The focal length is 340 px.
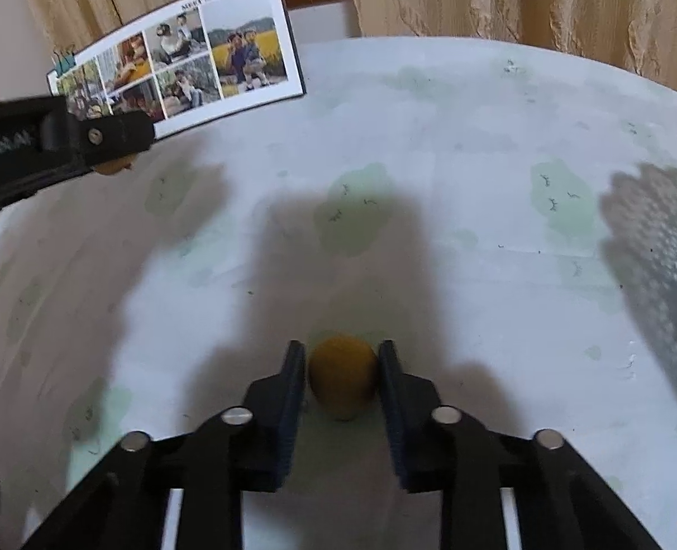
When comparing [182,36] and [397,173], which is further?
[182,36]

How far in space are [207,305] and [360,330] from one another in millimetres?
77

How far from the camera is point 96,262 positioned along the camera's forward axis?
0.203 metres

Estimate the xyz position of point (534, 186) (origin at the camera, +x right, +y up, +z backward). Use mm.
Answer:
(116, 52, -174)

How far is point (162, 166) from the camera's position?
0.881 ft

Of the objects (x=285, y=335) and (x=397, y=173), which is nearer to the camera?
(x=285, y=335)

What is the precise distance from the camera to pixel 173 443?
7.3 cm

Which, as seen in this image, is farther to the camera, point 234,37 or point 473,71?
point 473,71

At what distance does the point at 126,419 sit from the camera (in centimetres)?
12.7

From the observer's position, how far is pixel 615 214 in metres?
0.150

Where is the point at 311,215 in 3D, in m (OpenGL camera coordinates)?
(-0.015, 0.033, -0.188)

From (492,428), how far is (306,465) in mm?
67

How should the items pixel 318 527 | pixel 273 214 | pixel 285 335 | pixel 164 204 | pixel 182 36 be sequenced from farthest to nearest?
pixel 182 36 > pixel 164 204 > pixel 273 214 > pixel 285 335 > pixel 318 527

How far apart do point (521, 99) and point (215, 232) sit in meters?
0.270

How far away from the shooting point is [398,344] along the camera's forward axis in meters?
0.132

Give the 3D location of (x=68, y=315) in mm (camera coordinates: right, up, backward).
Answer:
(-178, -28, -175)

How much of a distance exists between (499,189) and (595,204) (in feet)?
0.205

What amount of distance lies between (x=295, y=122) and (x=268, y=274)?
0.532 feet

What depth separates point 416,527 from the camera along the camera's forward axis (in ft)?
0.289

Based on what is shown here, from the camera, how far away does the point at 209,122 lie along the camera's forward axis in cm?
31.0

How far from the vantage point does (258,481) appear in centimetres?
6.6

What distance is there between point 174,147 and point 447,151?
9.77 inches

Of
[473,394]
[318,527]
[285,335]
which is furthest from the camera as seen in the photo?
[285,335]
